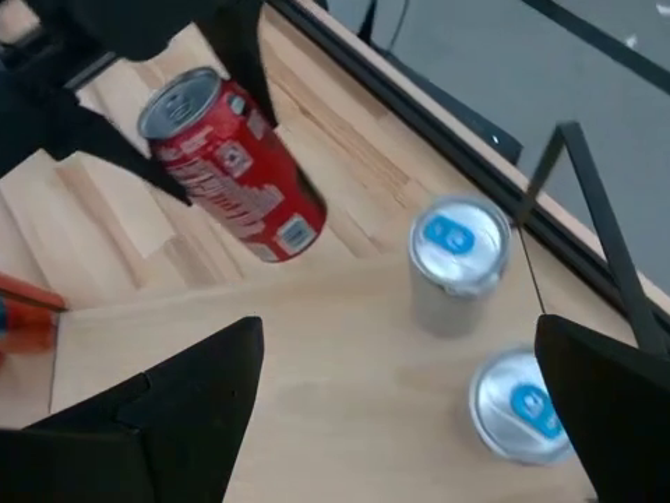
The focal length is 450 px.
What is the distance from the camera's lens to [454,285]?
226 mm

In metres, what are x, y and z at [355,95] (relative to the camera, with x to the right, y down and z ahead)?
(0.023, -0.170, 0.497)

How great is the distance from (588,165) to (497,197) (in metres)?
0.179

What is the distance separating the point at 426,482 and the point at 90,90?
58.0 cm

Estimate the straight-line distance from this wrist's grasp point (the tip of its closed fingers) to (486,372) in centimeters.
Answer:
11.4

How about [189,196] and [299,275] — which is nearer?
[189,196]

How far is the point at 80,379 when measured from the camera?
0.389 meters

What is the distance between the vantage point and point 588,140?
1.343m

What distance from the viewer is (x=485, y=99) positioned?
57.91 inches

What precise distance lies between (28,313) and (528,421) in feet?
1.372

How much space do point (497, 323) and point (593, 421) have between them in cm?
26.9

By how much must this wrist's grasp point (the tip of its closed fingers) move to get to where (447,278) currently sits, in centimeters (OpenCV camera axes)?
(4.0, -0.5, 11.7)

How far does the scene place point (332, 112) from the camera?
1.623 ft

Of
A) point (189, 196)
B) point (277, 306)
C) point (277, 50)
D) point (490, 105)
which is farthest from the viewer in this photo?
point (490, 105)

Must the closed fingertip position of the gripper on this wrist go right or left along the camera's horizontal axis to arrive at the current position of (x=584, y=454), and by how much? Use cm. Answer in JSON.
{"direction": "right", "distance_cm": 3.2}

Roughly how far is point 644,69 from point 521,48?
393 millimetres

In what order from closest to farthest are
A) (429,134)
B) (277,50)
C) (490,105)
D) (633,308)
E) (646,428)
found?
(646,428) < (633,308) < (429,134) < (277,50) < (490,105)

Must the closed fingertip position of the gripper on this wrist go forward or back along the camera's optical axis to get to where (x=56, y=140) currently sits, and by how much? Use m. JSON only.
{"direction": "forward", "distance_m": 0.095}

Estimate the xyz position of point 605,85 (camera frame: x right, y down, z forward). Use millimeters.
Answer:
(870, -532, 1402)

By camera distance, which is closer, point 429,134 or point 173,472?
point 173,472

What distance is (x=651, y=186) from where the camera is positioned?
49.09 inches

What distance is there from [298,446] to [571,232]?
0.281 meters

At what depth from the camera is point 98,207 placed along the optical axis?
1.662 feet

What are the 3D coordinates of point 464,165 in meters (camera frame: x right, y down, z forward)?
(0.124, -0.082, 0.426)

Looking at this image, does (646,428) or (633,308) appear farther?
(633,308)

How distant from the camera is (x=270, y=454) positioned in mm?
338

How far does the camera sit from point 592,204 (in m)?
0.219
